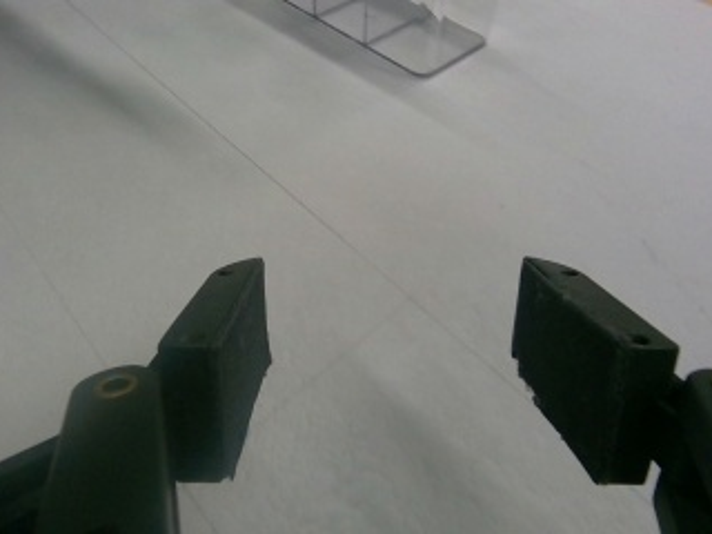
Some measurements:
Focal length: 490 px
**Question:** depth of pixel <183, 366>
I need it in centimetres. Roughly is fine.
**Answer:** Looks like 7 cm.

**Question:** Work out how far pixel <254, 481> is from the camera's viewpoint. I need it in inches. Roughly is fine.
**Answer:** Roughly 5 in from the viewpoint.

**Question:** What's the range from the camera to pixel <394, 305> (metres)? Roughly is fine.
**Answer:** About 0.17 m.

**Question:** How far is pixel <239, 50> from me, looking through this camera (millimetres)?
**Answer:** It's about 264 mm away.

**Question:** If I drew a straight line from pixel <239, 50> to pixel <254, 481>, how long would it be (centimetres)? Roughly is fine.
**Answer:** Close to 22 cm.

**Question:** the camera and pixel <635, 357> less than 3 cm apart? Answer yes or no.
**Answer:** No

